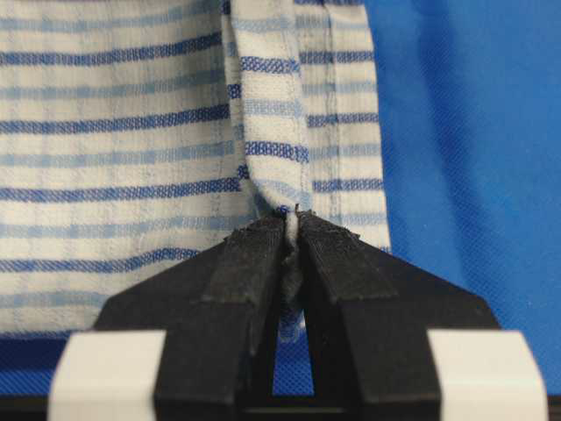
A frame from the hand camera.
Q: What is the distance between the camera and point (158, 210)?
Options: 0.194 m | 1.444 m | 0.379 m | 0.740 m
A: 0.194 m
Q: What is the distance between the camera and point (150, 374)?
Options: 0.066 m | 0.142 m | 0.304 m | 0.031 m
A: 0.066 m
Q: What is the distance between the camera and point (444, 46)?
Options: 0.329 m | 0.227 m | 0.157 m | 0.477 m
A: 0.227 m
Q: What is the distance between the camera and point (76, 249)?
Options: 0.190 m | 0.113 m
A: 0.190 m
